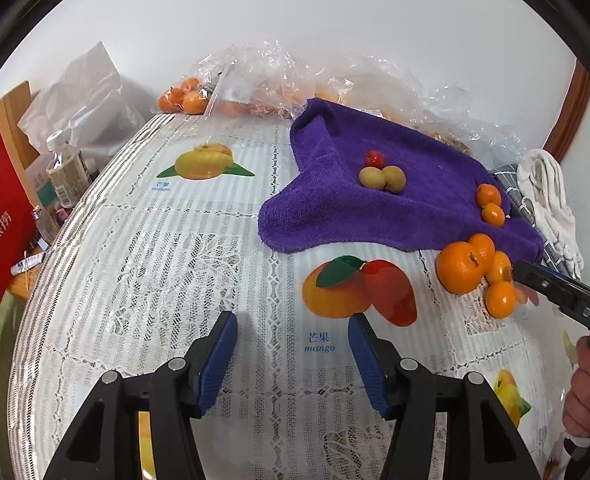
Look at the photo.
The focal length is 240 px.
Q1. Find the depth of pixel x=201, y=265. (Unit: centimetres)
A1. 13.8 cm

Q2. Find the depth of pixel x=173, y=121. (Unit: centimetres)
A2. 26.4 cm

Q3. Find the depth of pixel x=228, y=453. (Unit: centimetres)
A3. 7.4 cm

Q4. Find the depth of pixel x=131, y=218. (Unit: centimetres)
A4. 15.0 cm

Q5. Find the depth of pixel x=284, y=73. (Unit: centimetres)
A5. 28.3 cm

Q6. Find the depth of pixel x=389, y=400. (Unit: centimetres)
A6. 5.8 cm

